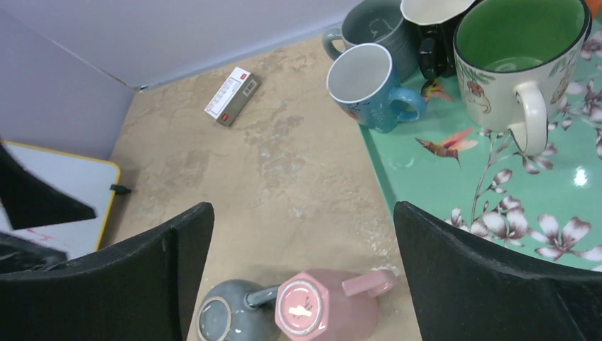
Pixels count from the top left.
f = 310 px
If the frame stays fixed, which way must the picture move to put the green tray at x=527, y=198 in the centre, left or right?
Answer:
left
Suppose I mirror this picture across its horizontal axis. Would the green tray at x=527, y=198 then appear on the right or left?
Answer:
right
